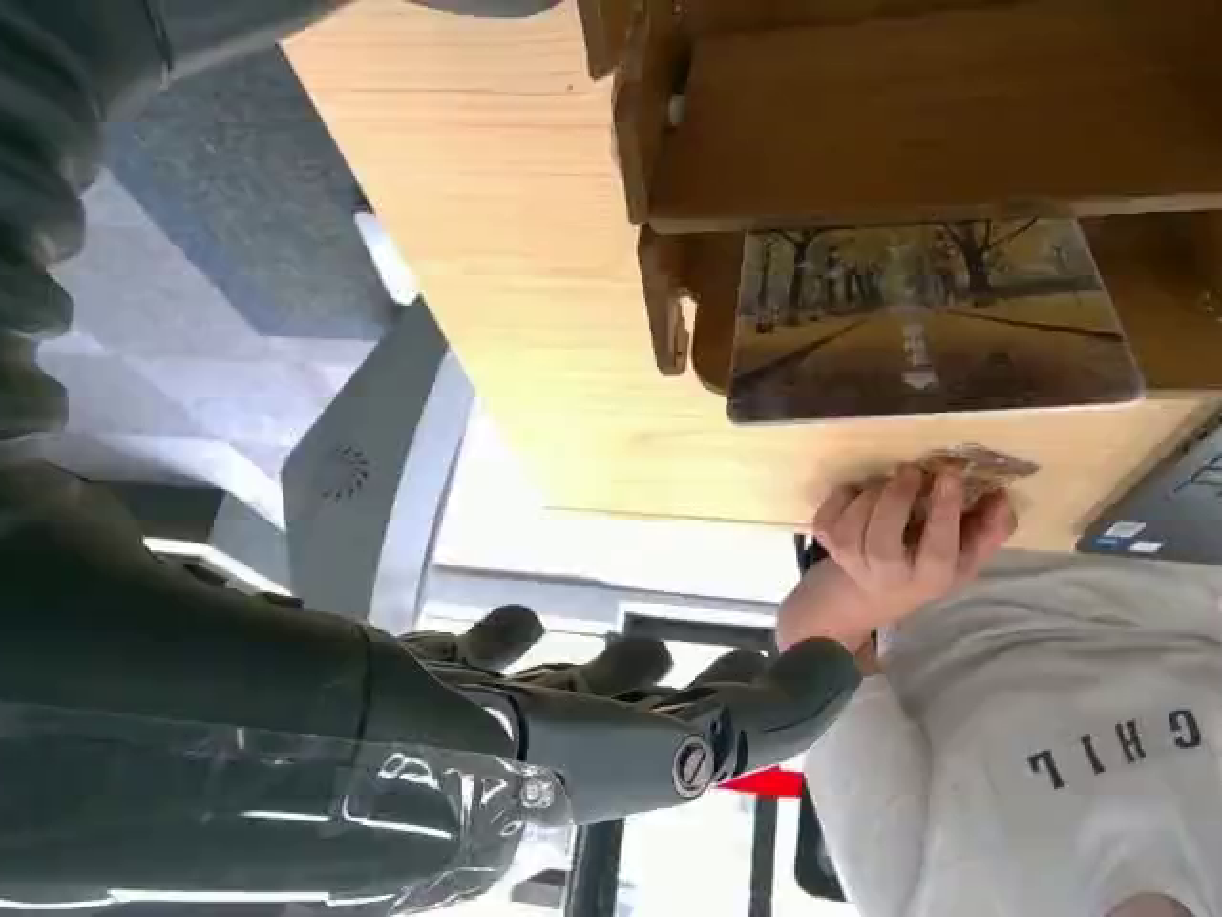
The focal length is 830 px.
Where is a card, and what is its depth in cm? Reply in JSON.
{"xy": [928, 316], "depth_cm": 12.5}
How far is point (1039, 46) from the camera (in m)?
0.150
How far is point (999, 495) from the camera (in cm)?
50.1
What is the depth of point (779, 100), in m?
0.158
